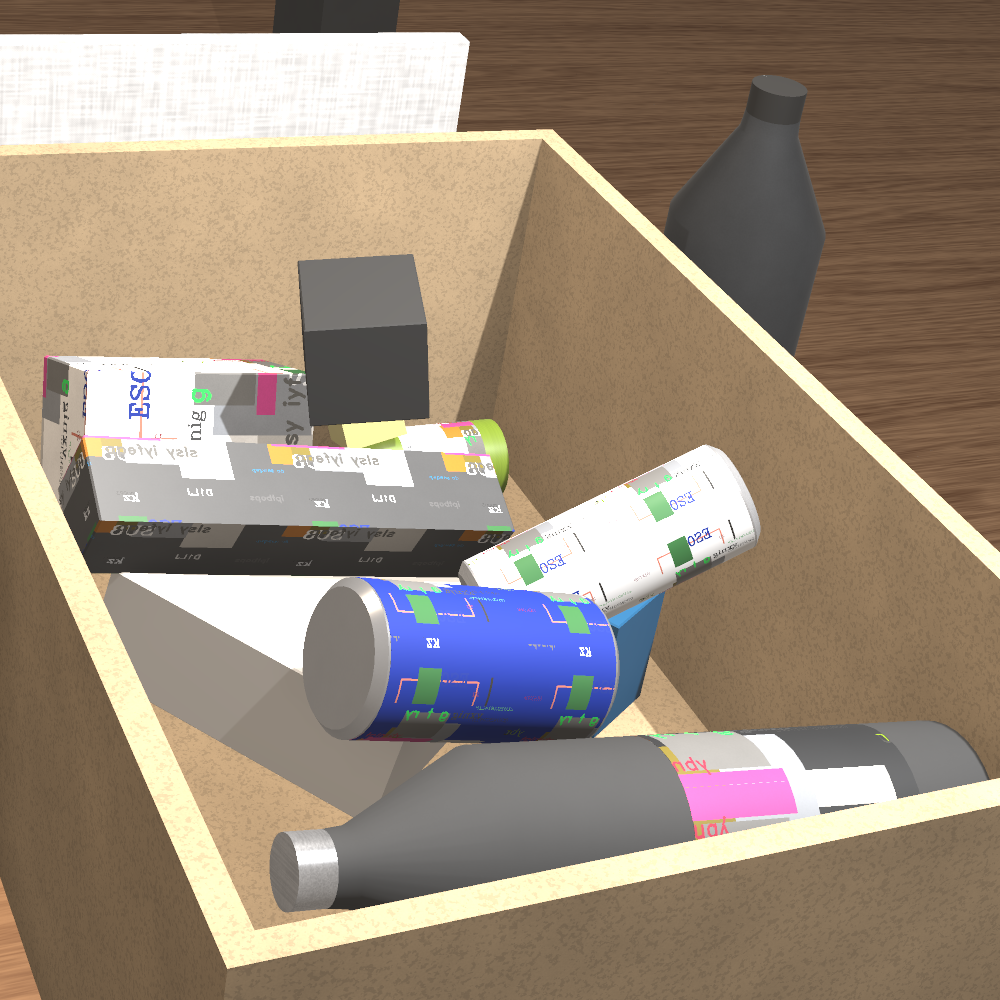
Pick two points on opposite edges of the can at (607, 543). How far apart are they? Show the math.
Actual span: about 5.2 cm
Endpoints: (587, 501), (637, 604)
Apparent span = sqrt((637 - 587)^2 + (604 - 501)^2) = 114 px
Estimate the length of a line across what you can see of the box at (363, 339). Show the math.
Actual span: about 6.0 cm
Endpoints: (303, 343), (426, 335)
Apparent span = sqrt((426 - 303)^2 + (343 - 335)^2) = 123 px
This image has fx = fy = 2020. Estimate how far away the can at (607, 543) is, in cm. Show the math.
Depth = focal length * actual span / apparent span = 2020 * 5.2 / 114 = 92.1 cm
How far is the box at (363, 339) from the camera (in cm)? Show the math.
Depth = focal length * actual span / apparent span = 2020 * 6.0 / 123 = 98.5 cm
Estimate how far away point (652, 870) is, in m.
0.676
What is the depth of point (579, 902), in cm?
66.3
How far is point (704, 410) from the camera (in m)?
1.070
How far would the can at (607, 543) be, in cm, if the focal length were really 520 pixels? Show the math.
Depth = focal length * actual span / apparent span = 520 * 5.2 / 114 = 23.7 cm
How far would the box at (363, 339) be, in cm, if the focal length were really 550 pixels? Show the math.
Depth = focal length * actual span / apparent span = 550 * 6.0 / 123 = 26.8 cm
